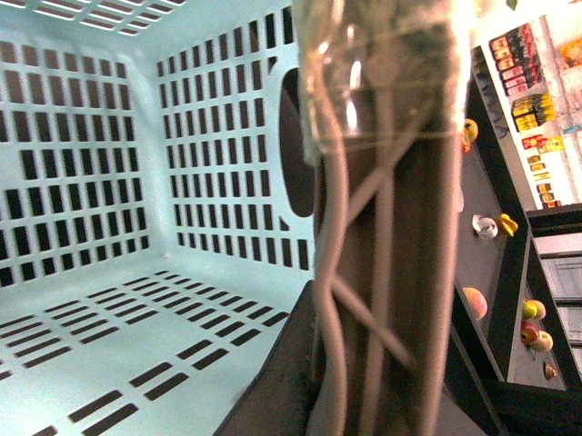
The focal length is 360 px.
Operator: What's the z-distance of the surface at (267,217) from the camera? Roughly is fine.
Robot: The camera is 0.30 metres from the surface at (267,217).
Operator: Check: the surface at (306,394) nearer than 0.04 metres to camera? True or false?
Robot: false
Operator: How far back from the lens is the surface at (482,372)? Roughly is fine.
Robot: The camera is 0.89 metres from the surface at (482,372).
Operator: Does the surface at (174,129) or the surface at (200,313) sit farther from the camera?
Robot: The surface at (174,129), I'd say.
